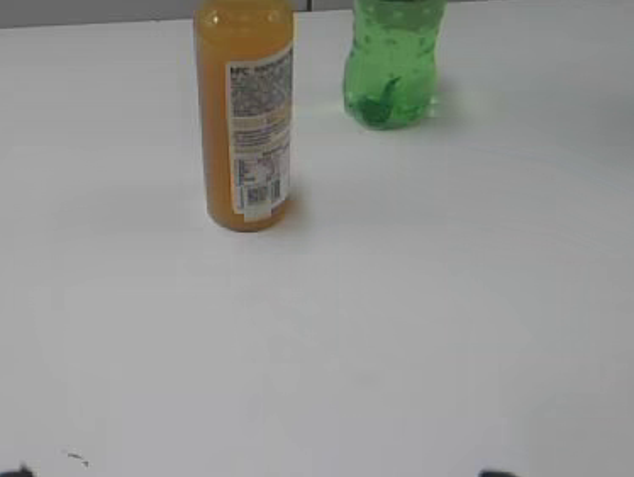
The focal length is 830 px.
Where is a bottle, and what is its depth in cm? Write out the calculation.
Position in the image: (244, 101)
Endpoints: (197, 80), (292, 80)
Size in pixels = 292 - 197 = 95 px
Actual size ~ 5.0 cm
Distance from the camera = focal length * actual size / size in pixels = 830 * 5.0 / 95 = 43.7 cm
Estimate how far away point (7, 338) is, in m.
0.450
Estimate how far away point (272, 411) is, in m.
0.417
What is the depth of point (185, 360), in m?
0.439
